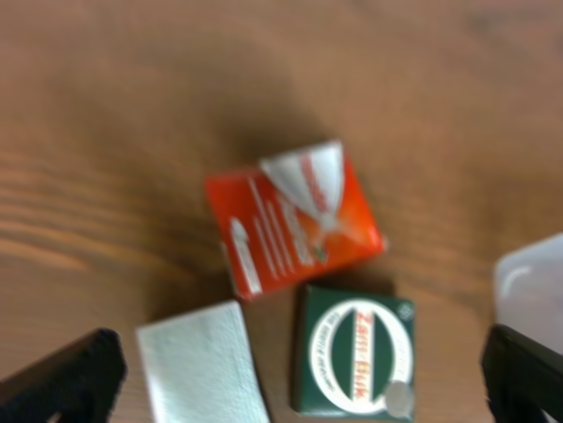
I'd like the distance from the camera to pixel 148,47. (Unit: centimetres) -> 26.2cm
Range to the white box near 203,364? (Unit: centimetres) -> 18.0cm
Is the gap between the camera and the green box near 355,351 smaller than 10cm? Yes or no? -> No
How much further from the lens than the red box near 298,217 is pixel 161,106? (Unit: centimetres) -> 4.3cm
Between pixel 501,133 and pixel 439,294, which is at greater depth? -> Pixel 501,133
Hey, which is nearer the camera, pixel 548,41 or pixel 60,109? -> Pixel 60,109
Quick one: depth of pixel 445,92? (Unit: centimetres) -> 29.4cm
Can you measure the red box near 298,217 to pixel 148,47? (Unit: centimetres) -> 16.2cm
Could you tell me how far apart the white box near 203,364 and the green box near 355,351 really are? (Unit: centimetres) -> 7.7cm
